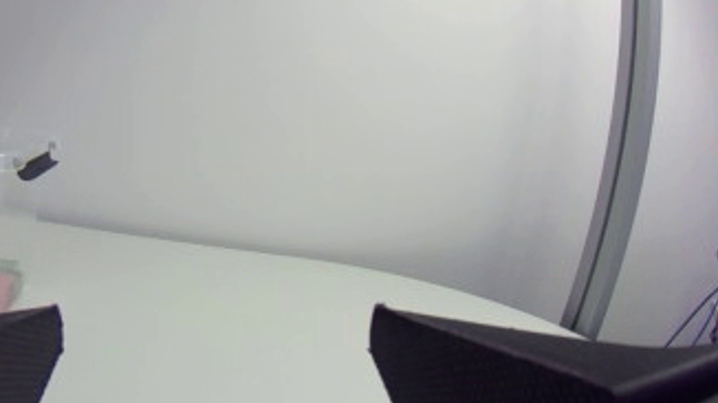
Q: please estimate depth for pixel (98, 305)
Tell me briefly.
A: Pixel (98, 305) sits about 19.1 in away.
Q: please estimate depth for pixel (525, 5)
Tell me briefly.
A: Pixel (525, 5) sits about 32.6 in away.
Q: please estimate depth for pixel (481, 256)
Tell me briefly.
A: Pixel (481, 256) sits about 36.0 in away.
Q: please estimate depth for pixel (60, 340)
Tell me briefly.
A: Pixel (60, 340) sits about 3.4 in away.
